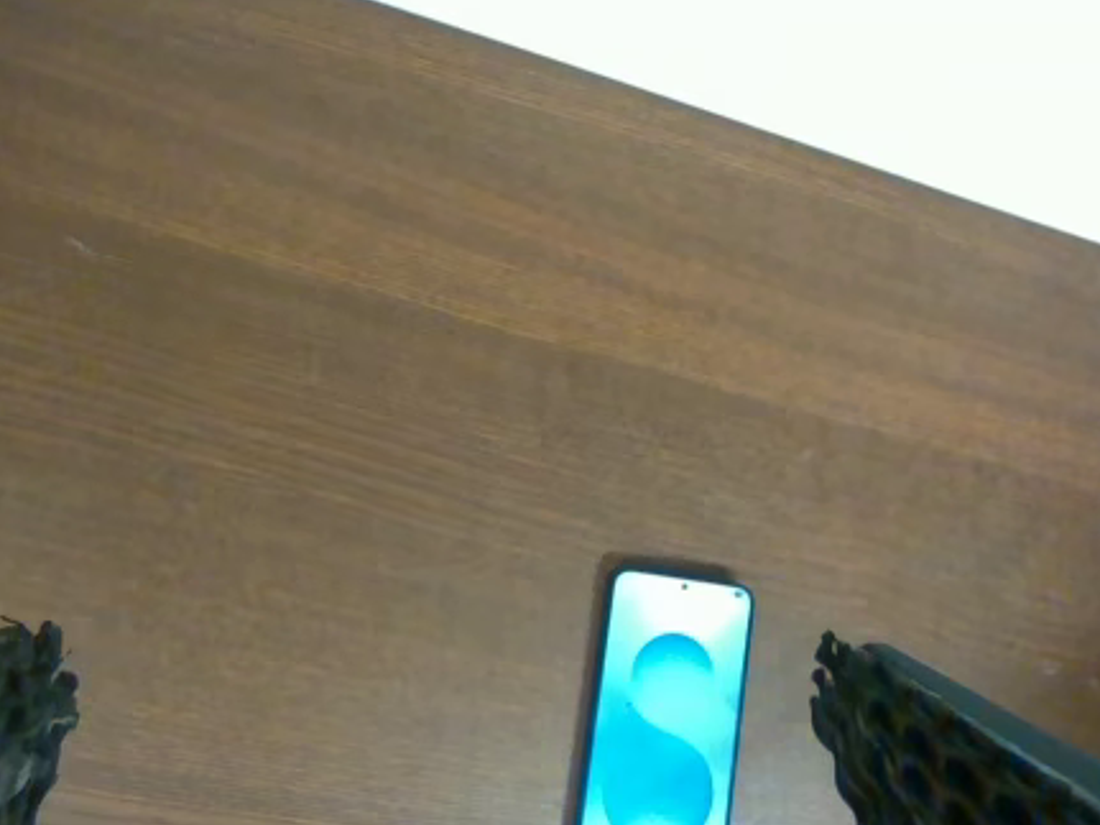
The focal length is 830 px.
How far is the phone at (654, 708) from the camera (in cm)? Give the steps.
Actual size ≈ 7.7 cm
Edge pixels: (589, 701), (738, 718)
Size in the image = √((738 − 589)² + (718 − 701)²) = 150 px
Depth = focal length × actual size ÷ size in the image = 830 × 7.7 ÷ 150 = 42.6 cm
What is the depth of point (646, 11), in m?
0.39
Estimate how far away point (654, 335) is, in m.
0.44
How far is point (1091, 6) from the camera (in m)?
0.33
